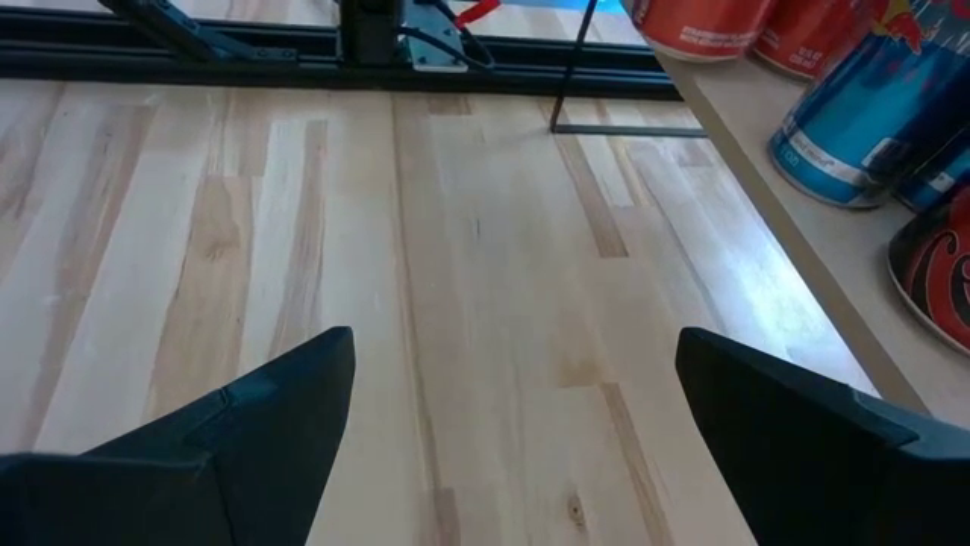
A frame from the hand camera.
Question: The red can at [813, 25] — how far ahead of the fingertips along the approach axis, in cm? A rough figure will do.
Answer: approx. 17 centimetres

Question: Could you tell me the side and height adjustment to line the gripper up with the red can at [813, 25], in cm? A rough figure will do.
Answer: right: 15 centimetres, up: 8 centimetres

